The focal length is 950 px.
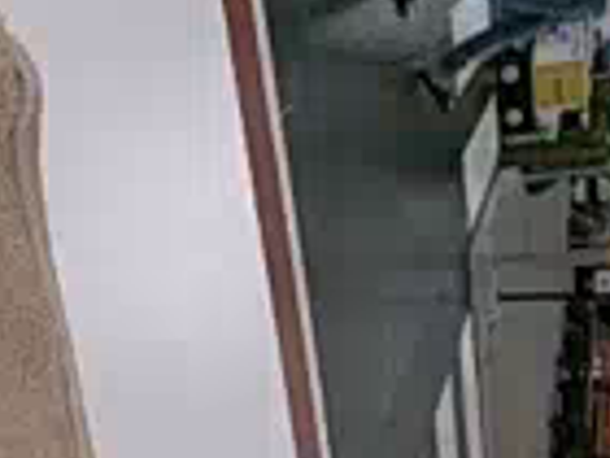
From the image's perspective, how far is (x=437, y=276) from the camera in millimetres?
4611

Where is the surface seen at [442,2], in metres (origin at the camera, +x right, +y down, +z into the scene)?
(0.604, -1.058, 4.814)

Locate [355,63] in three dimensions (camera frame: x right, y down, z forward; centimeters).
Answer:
(15.3, -57.1, 347.0)

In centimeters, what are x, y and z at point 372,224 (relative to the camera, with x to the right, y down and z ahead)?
(22.6, -1.2, 361.2)

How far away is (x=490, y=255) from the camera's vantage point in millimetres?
5804

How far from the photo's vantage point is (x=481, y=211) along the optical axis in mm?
5593

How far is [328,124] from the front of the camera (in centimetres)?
317.2

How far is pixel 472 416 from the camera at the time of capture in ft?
17.079

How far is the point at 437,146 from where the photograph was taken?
4.678 meters

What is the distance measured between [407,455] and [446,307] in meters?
0.966

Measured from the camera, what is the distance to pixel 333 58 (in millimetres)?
3228

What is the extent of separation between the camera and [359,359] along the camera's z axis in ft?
11.168

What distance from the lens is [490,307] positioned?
5.754 m
